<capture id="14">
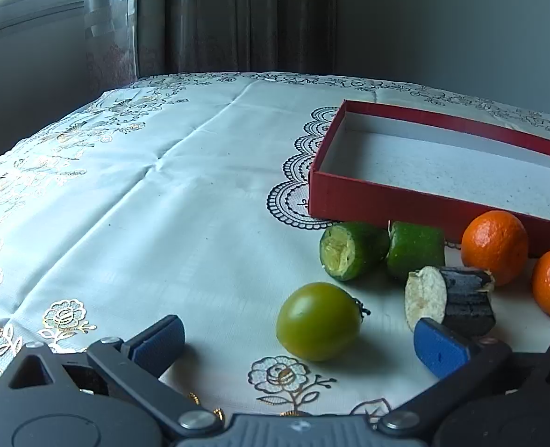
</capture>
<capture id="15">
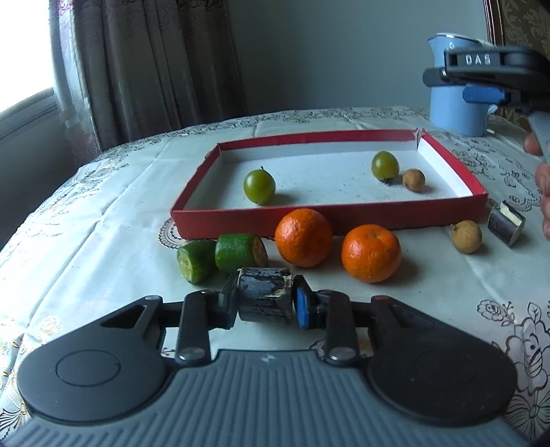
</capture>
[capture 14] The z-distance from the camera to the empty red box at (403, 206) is 0.202m.
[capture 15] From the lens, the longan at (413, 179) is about 0.249m away.
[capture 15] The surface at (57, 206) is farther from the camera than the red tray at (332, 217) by 0.171m.
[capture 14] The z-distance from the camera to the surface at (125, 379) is 0.075m.
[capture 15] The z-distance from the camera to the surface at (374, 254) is 0.159m.
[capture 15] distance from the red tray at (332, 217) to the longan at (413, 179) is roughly 0.124m
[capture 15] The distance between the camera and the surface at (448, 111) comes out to 0.424m.
